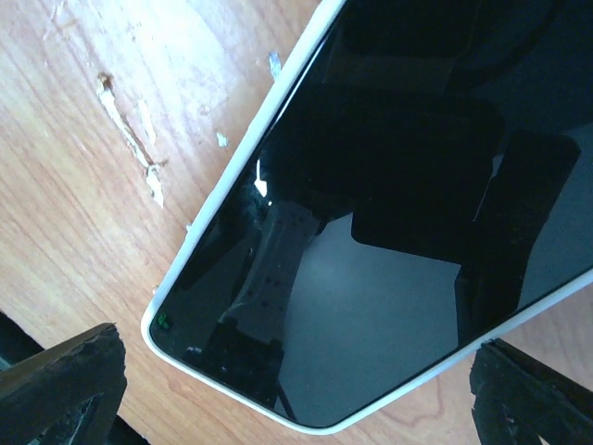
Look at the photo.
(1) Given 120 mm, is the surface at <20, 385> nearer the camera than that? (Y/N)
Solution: Y.
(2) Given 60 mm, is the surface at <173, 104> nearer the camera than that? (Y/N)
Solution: N.
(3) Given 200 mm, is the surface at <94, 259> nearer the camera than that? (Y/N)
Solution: Y.
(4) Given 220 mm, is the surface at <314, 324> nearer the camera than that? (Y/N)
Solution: Y.
